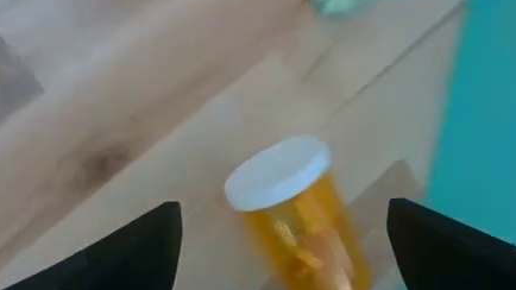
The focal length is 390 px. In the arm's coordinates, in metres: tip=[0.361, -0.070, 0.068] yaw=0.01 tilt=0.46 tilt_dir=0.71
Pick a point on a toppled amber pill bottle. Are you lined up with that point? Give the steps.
Toppled amber pill bottle: at (301, 226)
Going straight down, the gripper lands at: (212, 182)
Gap right in the picture ≈ 0.025 m
Gap up in the picture ≈ -0.013 m
Picture right, in the arm's axes = (cos(yaw), sin(yaw)) = (cos(0.01), sin(0.01)) = (1.000, 0.010)
Picture up, in the arm's axes = (-sin(yaw), cos(yaw)) = (-0.010, 1.000)
Move = gap right × picture right + gap up × picture up = 0.025 × (1.000, 0.010) + (-0.013) × (-0.010, 1.000) = (0.025, -0.013) m
Target = tip + move = (0.361, -0.070) + (0.025, -0.013) = (0.386, -0.083) m
Distance to move = √(0.025² + (-0.013)²) = 0.028 m
Lined up (within 0.02 m)? 0.028 ≥ 0.02, so no
